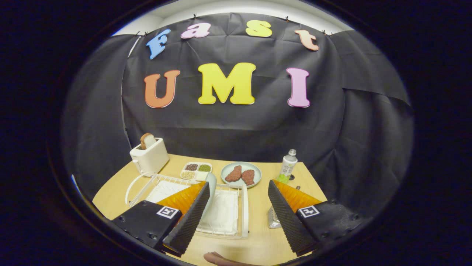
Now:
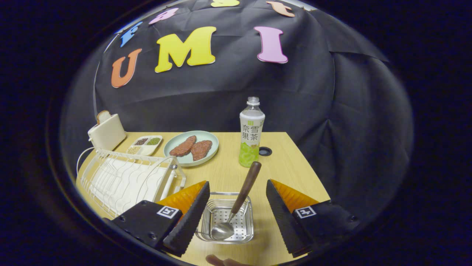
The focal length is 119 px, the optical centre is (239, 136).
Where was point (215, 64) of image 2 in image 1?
[254, 105]
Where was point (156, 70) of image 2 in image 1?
[199, 101]
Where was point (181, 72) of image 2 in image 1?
[223, 108]
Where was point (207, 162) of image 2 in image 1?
[254, 186]
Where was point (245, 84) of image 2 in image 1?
[277, 125]
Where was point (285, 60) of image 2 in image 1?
[308, 104]
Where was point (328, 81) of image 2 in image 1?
[337, 118]
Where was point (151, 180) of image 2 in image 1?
[216, 199]
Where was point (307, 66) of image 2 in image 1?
[322, 107]
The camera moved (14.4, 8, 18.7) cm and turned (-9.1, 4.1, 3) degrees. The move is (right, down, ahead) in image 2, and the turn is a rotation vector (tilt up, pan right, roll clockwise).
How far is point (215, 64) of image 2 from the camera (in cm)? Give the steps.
Same point in image 1: (254, 105)
Lens distortion: too large to triangulate
Depth ≈ 45.4 cm
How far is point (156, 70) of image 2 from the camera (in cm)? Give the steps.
Same point in image 1: (199, 101)
Lens distortion: too large to triangulate
Depth ≈ 41.4 cm
